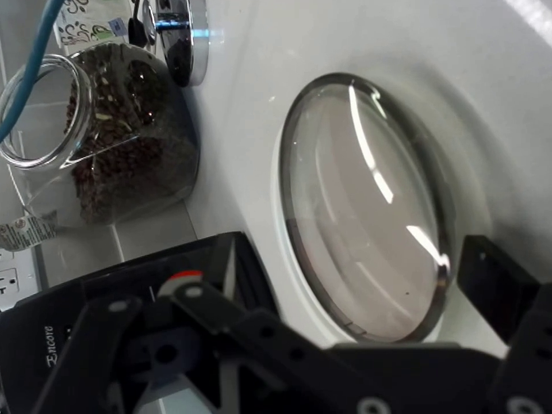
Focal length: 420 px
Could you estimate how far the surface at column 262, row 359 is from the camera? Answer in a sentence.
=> The depth of the surface at column 262, row 359 is 8.3 cm.
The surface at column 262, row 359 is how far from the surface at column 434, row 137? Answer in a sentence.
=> The estimated distance from the surface at column 262, row 359 to the surface at column 434, row 137 is 13.0 cm.
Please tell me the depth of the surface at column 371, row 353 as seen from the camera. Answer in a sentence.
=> The surface at column 371, row 353 lies at roughly 9.5 cm from the camera.
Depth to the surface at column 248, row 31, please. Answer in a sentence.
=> The camera is separated from the surface at column 248, row 31 by 31.2 cm.
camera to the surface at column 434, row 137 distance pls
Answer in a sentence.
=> The estimated depth of the surface at column 434, row 137 from the camera is 17.6 cm.
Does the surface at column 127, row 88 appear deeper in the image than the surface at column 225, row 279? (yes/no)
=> Yes.
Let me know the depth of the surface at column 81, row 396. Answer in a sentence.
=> From the viewpoint of this photo, the surface at column 81, row 396 is 7.9 cm away.
